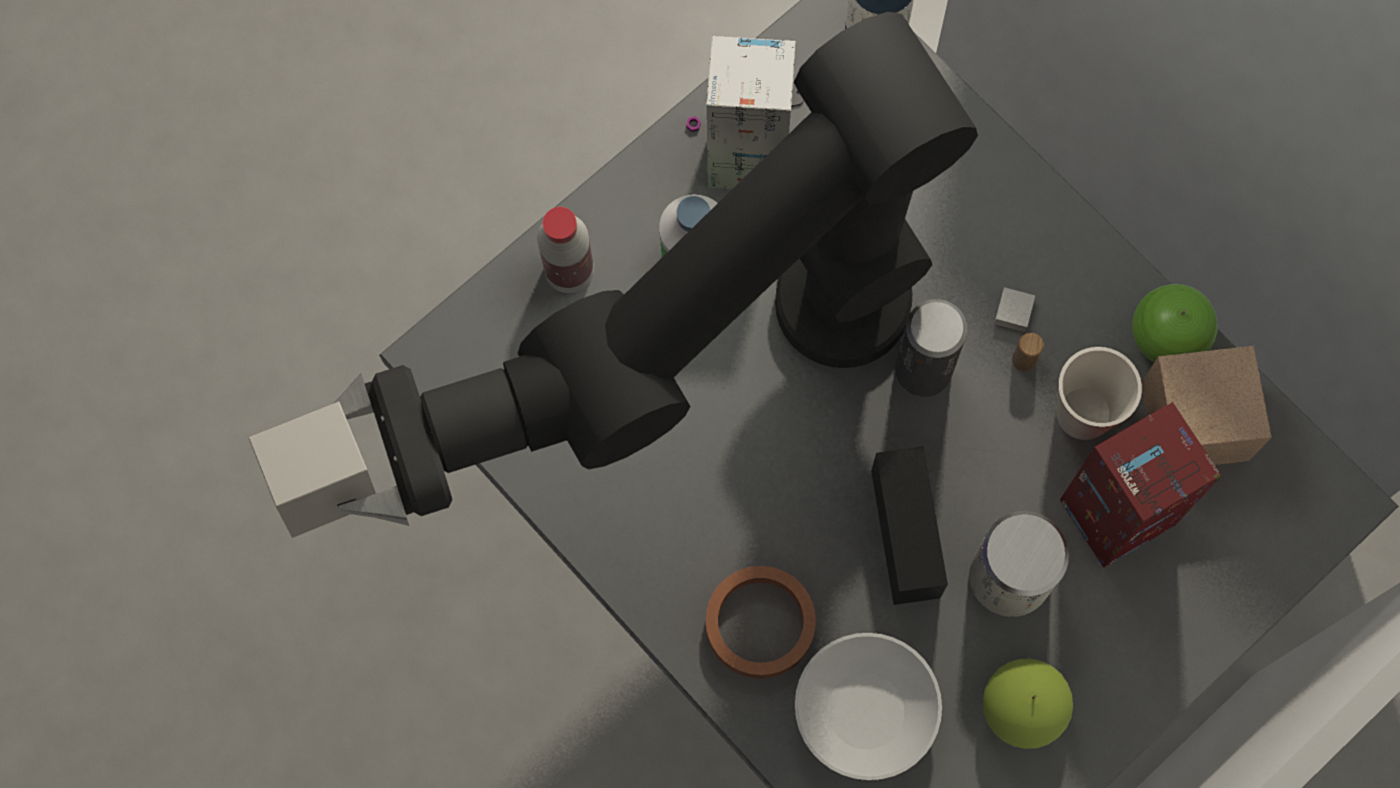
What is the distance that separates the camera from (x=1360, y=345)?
2304 millimetres

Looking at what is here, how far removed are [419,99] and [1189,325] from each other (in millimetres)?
1319

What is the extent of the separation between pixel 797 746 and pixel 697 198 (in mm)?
492

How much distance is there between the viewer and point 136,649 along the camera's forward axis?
8.983 ft

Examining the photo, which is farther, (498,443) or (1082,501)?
(1082,501)

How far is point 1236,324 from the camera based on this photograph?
252.2 cm

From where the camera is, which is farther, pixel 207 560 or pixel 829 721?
pixel 207 560

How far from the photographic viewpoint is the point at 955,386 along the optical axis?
201.4cm

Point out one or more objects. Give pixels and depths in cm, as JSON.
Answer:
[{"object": "block", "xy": [1014, 309], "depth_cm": 201.6}]

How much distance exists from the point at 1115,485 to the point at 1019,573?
0.389 ft

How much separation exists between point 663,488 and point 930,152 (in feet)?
1.74

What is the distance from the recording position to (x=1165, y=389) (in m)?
1.92

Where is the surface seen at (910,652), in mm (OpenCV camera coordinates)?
(184, 226, 1910)

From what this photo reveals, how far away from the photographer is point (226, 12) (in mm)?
2974

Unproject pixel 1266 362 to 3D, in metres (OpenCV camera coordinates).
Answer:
(0.656, -0.036, 2.530)

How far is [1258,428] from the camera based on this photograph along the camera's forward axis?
75.22 inches

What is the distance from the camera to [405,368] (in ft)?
5.48

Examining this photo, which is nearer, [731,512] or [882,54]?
[882,54]
